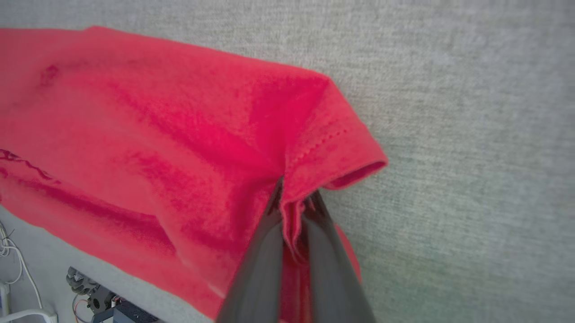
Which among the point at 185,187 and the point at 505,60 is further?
the point at 185,187

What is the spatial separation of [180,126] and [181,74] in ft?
0.082

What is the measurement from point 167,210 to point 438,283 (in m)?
0.129

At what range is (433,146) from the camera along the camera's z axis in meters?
0.080

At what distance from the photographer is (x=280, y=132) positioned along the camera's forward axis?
0.096m

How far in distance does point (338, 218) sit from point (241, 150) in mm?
53

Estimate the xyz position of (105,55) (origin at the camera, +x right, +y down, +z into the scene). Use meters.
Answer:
(-0.097, -0.057, 0.114)

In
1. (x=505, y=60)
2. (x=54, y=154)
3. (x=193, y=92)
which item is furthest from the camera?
(x=54, y=154)

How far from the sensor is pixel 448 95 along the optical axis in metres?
0.076

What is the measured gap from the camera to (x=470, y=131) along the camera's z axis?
2.98 inches

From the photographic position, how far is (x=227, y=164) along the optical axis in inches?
4.17

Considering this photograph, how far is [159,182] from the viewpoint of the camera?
116 millimetres

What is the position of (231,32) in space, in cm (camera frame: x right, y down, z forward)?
(-2.5, -5.8, 9.8)

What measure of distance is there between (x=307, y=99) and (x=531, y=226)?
9.4 centimetres

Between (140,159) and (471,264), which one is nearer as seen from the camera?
(471,264)

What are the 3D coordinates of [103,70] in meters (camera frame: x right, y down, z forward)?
(-0.101, -0.050, 0.118)

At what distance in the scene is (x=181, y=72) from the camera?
0.337 feet

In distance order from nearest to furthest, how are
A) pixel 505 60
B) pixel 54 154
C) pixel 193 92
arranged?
1. pixel 505 60
2. pixel 193 92
3. pixel 54 154

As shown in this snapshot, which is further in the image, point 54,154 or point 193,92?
point 54,154

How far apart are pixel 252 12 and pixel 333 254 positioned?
3.92 inches

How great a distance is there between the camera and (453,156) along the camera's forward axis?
3.10 inches

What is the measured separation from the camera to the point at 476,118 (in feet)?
0.245

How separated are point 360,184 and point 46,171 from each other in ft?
0.685
